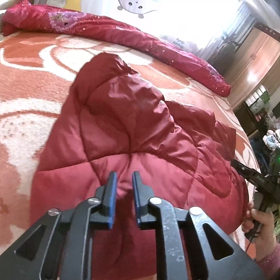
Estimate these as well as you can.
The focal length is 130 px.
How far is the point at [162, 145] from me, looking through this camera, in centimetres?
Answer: 16.2 cm
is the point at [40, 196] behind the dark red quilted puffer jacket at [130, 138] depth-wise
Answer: No
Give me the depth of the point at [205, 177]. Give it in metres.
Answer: 0.163 m
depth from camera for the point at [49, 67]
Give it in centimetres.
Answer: 28.3 cm
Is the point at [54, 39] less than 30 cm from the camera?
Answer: No
